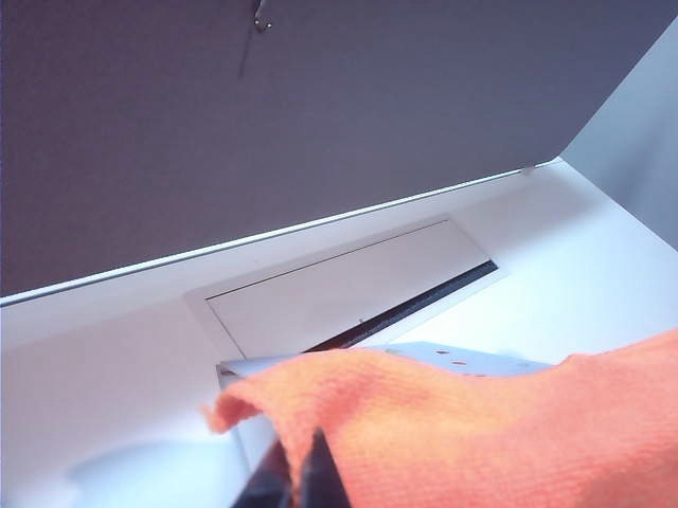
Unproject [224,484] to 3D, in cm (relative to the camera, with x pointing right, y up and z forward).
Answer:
(-7.7, -14.2, 29.9)

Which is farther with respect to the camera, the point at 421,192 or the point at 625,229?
the point at 625,229

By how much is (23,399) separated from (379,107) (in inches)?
13.00

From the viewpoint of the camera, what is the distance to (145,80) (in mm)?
255

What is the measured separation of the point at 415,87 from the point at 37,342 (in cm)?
34.9

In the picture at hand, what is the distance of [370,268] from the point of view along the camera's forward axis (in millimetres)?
506

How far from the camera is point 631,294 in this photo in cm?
71.1

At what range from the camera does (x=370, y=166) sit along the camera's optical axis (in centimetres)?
48.1

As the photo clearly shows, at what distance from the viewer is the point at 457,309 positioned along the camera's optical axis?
0.52 metres

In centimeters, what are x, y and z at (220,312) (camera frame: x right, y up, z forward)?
(-10.3, -4.7, 38.9)

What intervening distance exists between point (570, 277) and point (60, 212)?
0.61 metres

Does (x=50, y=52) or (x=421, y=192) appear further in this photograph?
(x=421, y=192)

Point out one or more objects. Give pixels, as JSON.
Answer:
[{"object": "cloth", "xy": [478, 422]}, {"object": "cable hatch", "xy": [349, 285]}]

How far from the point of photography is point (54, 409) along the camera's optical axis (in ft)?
0.95

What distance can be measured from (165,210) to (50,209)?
0.250 ft

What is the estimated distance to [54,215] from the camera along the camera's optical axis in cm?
28.3

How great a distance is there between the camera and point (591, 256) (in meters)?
0.74

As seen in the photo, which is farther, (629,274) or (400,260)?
(629,274)
